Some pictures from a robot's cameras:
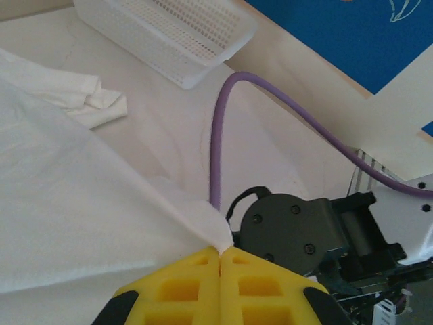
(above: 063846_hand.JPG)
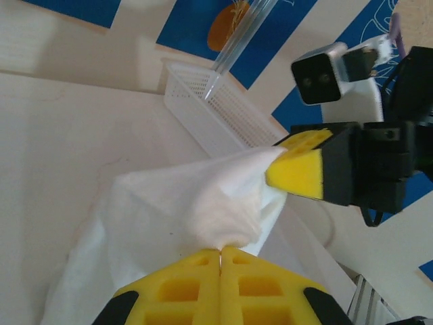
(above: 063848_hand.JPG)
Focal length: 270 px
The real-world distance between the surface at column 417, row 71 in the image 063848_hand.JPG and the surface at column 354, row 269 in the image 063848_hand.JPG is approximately 64.2 centimeters.
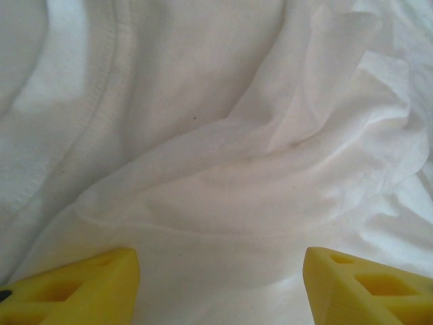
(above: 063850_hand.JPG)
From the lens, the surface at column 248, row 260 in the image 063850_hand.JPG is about 13.0 centimeters away.
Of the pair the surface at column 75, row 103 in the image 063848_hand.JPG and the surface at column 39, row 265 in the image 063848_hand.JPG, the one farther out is the surface at column 75, row 103 in the image 063848_hand.JPG.
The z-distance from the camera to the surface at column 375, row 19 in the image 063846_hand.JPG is 50.1 centimeters.
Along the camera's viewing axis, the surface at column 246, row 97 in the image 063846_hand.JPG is 60.9 centimeters out.
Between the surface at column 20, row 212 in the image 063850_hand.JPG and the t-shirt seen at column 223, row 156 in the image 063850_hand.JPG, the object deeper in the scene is the t-shirt seen at column 223, row 156 in the image 063850_hand.JPG.
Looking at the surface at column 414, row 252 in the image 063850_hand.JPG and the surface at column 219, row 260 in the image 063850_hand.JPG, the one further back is the surface at column 414, row 252 in the image 063850_hand.JPG.
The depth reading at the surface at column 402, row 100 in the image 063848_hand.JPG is 24.0 centimeters.
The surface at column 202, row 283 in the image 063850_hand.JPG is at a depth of 11.5 centimeters.
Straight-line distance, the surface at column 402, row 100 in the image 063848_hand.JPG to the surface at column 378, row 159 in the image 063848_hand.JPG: 8.5 centimeters.
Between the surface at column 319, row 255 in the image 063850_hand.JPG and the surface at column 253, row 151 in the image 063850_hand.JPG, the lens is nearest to the surface at column 319, row 255 in the image 063850_hand.JPG.
